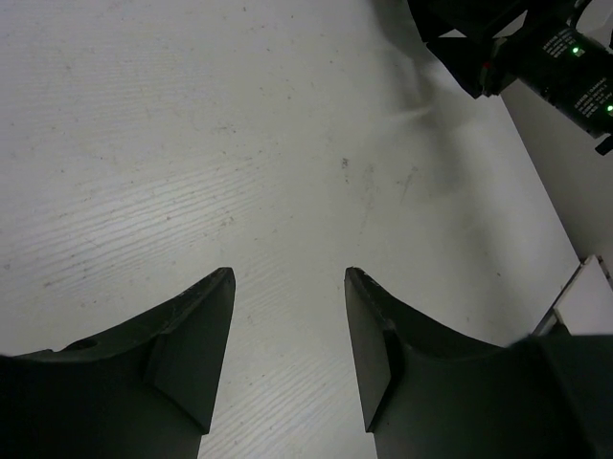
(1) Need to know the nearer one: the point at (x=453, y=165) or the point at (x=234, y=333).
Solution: The point at (x=234, y=333).
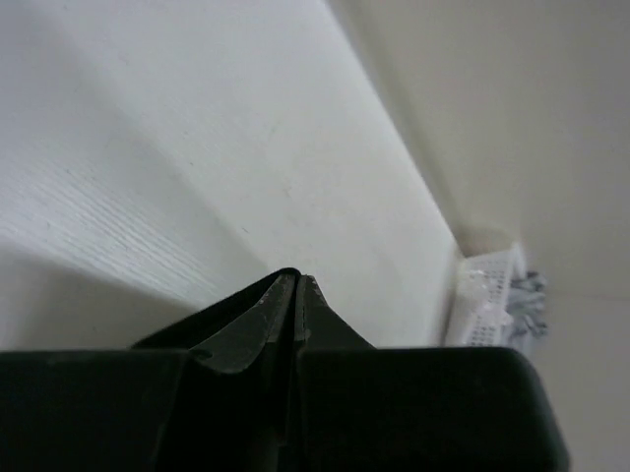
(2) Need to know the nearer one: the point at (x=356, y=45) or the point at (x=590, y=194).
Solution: The point at (x=356, y=45).
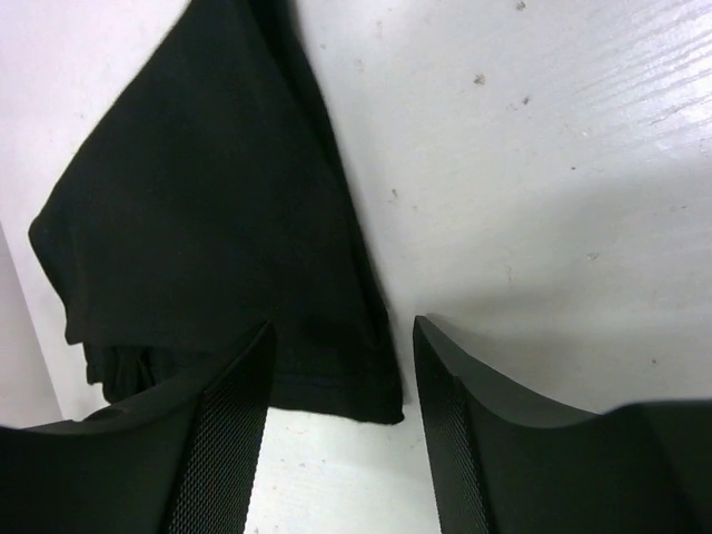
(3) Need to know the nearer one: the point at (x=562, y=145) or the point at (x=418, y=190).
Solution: The point at (x=562, y=145).
